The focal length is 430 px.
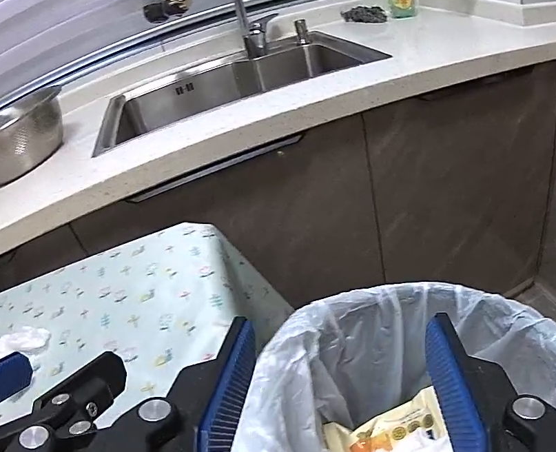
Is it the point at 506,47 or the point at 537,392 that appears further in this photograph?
the point at 506,47

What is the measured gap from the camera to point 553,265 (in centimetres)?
102.7

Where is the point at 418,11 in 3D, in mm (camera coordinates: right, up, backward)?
(389, 625, -1080)

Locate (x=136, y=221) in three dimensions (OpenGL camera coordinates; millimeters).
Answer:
(-226, 7, -654)

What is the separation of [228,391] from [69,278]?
514 millimetres

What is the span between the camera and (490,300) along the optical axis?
0.327 meters

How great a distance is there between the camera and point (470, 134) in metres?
0.764

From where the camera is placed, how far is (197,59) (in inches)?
42.40

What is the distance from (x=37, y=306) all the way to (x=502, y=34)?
0.996 m

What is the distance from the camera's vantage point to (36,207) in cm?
59.1

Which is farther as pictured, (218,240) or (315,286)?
(315,286)

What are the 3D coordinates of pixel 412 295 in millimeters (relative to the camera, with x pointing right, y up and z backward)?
(118, -63, -364)

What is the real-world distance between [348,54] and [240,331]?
2.778 ft

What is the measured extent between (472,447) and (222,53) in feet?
3.771

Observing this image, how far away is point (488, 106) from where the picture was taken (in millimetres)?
740

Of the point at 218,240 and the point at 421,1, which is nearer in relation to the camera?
the point at 218,240

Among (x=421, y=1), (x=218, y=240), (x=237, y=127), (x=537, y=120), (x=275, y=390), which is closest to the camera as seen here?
(x=275, y=390)

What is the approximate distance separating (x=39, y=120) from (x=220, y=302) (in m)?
0.578

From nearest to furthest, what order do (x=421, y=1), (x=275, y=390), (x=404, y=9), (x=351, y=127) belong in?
(x=275, y=390) < (x=351, y=127) < (x=404, y=9) < (x=421, y=1)

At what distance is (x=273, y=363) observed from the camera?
1.008ft

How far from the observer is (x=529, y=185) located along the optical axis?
35.31 inches

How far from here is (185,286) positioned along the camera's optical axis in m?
0.457

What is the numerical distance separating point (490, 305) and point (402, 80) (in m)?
0.447
